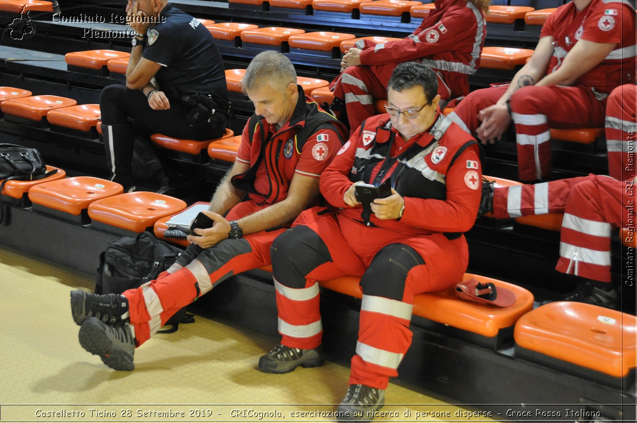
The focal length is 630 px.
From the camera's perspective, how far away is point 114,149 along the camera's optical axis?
338 centimetres

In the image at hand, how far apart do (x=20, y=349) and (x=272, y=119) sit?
129cm

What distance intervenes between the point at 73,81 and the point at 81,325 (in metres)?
2.94

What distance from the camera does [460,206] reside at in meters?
2.04

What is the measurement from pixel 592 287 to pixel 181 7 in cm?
469

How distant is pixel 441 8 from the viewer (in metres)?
3.06

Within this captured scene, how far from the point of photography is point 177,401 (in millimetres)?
2086

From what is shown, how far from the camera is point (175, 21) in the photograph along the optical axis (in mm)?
3275

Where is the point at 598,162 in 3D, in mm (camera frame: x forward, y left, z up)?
(2574, -1151, 202)

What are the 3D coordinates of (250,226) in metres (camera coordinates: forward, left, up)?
(2.42, 0.26, -0.06)

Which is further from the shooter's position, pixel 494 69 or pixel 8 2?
pixel 8 2

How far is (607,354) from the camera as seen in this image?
178 centimetres

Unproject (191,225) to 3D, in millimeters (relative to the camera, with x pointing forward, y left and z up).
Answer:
(2352, 478, -52)

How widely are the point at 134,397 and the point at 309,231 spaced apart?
82 cm

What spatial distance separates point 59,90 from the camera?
4.68 metres

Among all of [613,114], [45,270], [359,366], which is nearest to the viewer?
[359,366]

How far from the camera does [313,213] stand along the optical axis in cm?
233

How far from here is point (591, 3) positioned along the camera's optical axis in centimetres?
255

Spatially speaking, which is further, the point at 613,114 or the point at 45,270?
the point at 45,270

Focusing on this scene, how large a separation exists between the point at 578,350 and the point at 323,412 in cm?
81

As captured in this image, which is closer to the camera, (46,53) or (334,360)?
(334,360)

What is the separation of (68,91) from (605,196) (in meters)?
3.89

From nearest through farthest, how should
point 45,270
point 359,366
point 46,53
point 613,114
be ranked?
1. point 359,366
2. point 613,114
3. point 45,270
4. point 46,53
